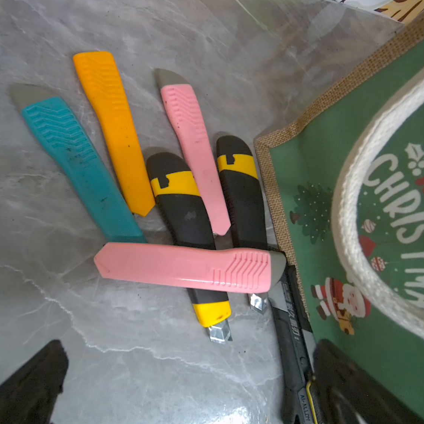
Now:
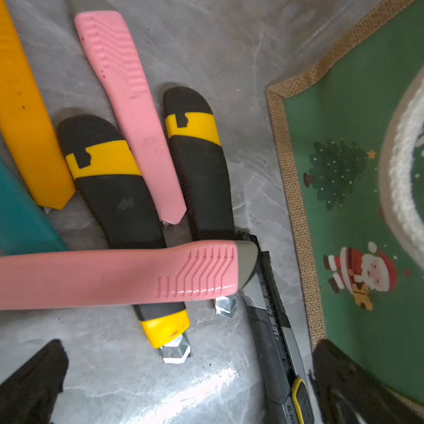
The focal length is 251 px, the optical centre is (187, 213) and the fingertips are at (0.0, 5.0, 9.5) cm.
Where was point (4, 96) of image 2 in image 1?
[118, 138]
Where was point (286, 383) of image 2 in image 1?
[301, 376]
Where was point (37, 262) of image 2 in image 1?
[136, 248]
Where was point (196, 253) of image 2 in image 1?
[240, 256]
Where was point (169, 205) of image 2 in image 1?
[218, 219]
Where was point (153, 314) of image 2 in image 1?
[204, 299]
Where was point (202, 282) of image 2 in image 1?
[244, 278]
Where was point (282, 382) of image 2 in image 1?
[297, 374]
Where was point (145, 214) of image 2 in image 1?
[202, 224]
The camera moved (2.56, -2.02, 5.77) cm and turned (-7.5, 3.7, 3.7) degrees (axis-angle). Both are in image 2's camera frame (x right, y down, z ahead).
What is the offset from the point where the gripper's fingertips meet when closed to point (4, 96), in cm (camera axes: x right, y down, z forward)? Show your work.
In image 1: (118, 138)
Lens distortion: small
Corrected for the turn = (118, 138) rotated by (7.5, -3.7, -3.7) degrees = (90, 104)
Disparity in x = 90 - 4 = 86 px
Pixels from centre = 90 - 187 = -97 px
Depth = (focal length × move right - pixels from centre × move ahead) / disparity = (251 × 2.56 - (-97) × 5.77) / 86 = (642.56 - (-559.69)) / 86 = 1202.25 / 86 = 14.0 cm
Right of the camera ≈ -10.3 cm
Down from the camera ≈ -6.1 cm
Offset = (right, down, depth) - fingertips = (-10.3, -6.1, 14.0) - (0.0, 5.0, 9.5) = (-10.3, -11.1, 4.5) cm
If I closed now, would that point be between the fingertips? no
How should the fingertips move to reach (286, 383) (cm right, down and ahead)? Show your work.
In image 1: (301, 376)
Lens distortion: small
Corrected for the turn = (301, 376) rotated by (7.5, -3.7, -3.7) degrees = (283, 323)
Disparity in y = 323 - 383 = -60 px
Pixels from centre = 323 - 213 = 110 px
Depth = (focal length × move down - pixels from centre × move ahead) / disparity = (251 × (-2.02) - 110 × 5.77) / (-60) = (-507.02 - 634.7) / (-60) = -1141.72 / (-60) = 19.0 cm
Right of the camera ≈ 7.5 cm
Down from the camera ≈ 12.0 cm
Offset = (right, down, depth) - fingertips = (7.5, 12.0, 19.0) - (0.0, 5.0, 9.5) = (7.5, 7.0, 9.5) cm
If I closed now, would that point be between the fingertips? no
